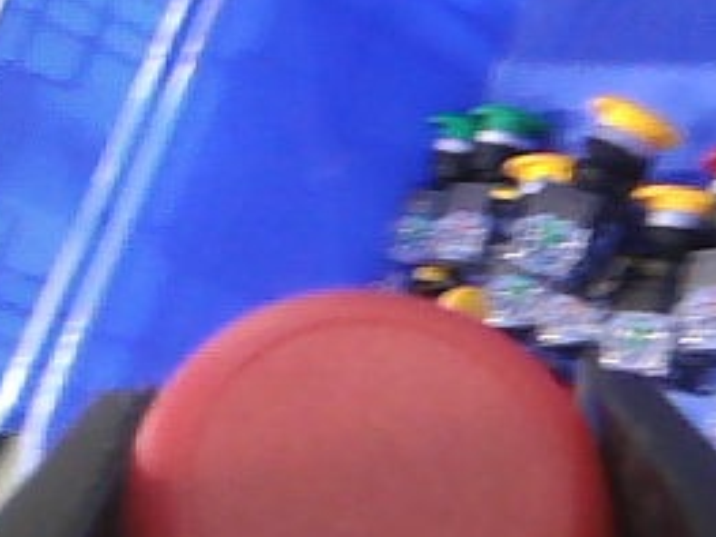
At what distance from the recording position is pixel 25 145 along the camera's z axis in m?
1.048

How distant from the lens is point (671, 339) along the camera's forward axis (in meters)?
0.491

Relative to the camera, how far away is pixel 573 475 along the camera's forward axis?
0.098 meters

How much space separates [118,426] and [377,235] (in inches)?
22.24

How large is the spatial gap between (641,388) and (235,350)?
34mm

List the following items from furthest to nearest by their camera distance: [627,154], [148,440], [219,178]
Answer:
[219,178] → [627,154] → [148,440]

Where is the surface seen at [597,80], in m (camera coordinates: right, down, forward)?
(0.109, -0.085, 0.601)

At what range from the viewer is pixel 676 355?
491mm

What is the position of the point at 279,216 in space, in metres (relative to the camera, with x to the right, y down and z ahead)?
(-0.038, -0.025, 0.643)

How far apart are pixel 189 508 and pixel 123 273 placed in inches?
20.69

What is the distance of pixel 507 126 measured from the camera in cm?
61.5

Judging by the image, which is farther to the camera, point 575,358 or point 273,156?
point 273,156

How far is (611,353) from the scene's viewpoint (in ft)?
1.692

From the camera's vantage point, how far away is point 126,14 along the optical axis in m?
1.069

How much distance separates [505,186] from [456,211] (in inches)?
1.11

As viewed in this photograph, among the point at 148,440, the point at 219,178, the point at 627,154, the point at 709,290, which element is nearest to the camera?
the point at 148,440

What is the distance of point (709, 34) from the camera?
54.4 cm

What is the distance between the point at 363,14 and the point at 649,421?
1.847ft

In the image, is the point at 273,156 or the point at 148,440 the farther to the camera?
the point at 273,156

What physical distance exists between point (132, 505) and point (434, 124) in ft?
1.907

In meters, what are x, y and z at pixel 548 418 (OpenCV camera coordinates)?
(0.014, 0.011, 0.100)

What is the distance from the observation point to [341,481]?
0.095m
